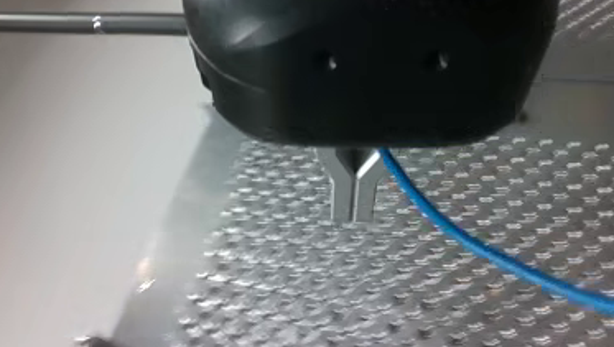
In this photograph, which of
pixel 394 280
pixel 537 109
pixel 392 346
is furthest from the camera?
pixel 537 109

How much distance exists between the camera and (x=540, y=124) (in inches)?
15.93

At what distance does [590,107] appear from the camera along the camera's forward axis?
40.3 cm

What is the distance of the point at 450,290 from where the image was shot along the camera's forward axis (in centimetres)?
34.4

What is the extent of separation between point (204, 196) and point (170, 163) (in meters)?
0.062

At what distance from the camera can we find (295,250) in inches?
15.42

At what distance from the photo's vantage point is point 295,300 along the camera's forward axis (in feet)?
1.208

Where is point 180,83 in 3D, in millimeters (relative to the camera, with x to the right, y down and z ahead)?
(-139, -99, 555)

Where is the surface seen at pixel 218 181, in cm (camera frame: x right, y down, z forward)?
(-8.0, 0.7, 45.1)

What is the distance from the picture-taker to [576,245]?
34.1 cm

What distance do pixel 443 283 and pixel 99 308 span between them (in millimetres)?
271

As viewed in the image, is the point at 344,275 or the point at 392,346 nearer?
the point at 392,346

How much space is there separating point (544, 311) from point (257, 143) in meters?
0.273

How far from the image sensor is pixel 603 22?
451 millimetres

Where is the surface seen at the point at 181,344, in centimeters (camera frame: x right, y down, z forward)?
(-9.2, 12.6, 37.0)

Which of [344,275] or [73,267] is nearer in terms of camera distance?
[344,275]

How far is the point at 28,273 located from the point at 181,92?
0.229m

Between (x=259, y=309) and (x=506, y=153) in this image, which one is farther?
(x=506, y=153)

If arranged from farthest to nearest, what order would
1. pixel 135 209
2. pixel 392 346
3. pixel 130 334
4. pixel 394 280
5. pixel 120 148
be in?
pixel 120 148 > pixel 135 209 > pixel 130 334 > pixel 394 280 > pixel 392 346

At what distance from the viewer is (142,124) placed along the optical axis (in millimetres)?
528

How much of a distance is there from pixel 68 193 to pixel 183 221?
140 millimetres

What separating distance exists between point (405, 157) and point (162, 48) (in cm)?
33.8

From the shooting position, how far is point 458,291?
343 millimetres
